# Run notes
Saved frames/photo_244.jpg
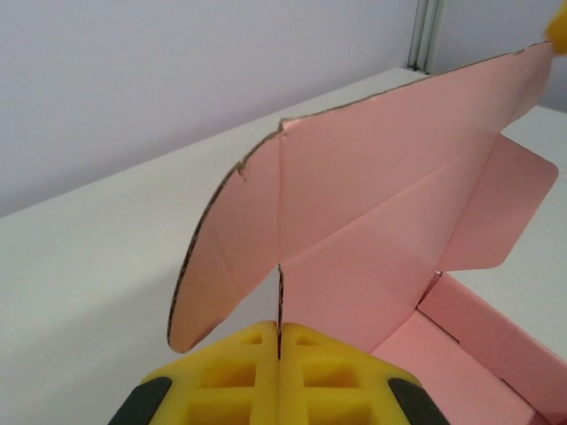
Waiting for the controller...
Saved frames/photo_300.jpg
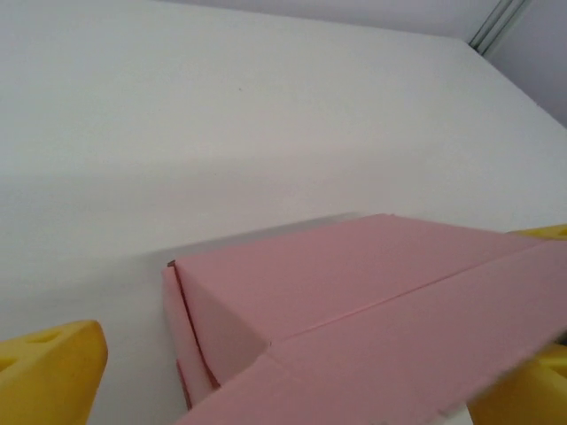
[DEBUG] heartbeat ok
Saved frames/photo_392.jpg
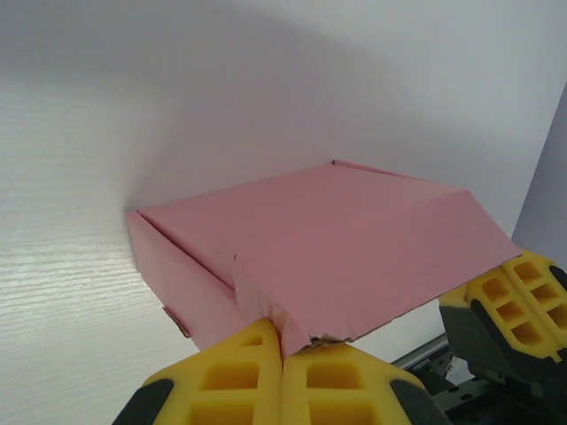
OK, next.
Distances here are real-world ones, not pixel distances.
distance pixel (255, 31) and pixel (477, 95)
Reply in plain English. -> The distance is about 321 mm.
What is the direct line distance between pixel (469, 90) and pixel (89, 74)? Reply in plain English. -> It comes to 383 mm.
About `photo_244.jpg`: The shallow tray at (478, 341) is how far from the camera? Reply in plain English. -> It's 223 mm away.
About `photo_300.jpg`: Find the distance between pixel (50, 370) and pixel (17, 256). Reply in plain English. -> Around 148 mm, point to point.
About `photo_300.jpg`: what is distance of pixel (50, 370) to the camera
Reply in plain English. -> I'd say 73 mm.
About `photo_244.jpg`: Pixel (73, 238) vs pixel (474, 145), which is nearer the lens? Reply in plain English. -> Pixel (474, 145) sits closer.
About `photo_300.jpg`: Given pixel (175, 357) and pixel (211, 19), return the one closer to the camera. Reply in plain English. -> Should be pixel (175, 357).
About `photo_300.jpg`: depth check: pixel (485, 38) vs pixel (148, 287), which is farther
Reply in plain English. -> The more distant is pixel (485, 38).
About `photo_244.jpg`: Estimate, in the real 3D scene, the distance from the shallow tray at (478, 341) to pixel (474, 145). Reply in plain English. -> Approximately 140 mm.
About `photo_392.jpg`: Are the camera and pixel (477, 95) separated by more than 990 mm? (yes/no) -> no
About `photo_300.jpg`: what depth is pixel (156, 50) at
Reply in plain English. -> It's roughly 340 mm from the lens.
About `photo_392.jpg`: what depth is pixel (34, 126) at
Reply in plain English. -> 142 mm.
